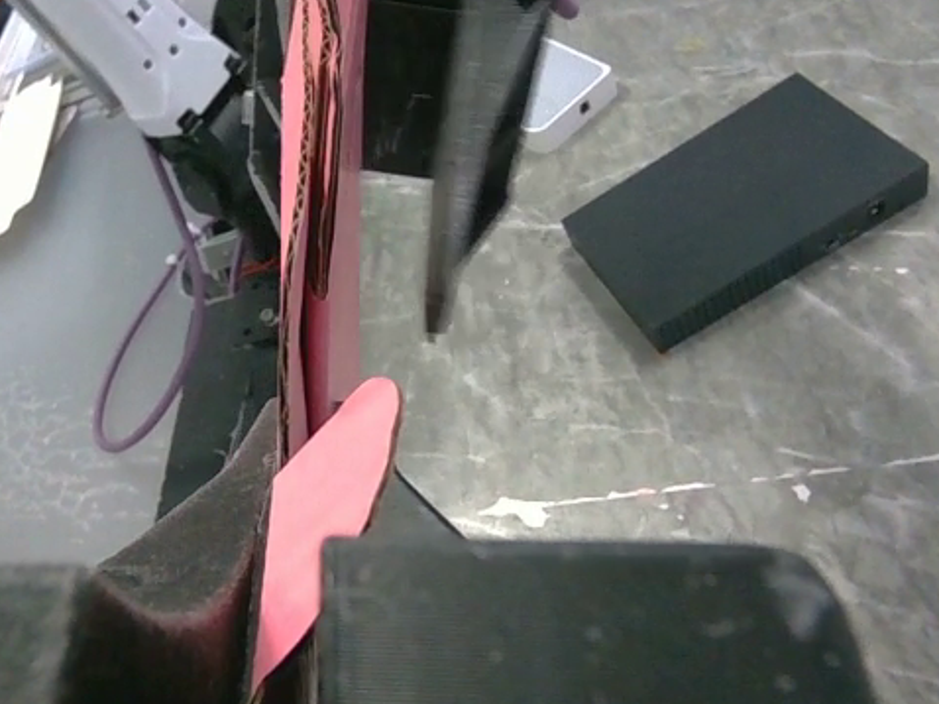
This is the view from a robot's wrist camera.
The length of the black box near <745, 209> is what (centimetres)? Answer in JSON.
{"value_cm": 16.1}
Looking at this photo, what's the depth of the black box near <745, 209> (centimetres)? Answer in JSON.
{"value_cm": 45.4}
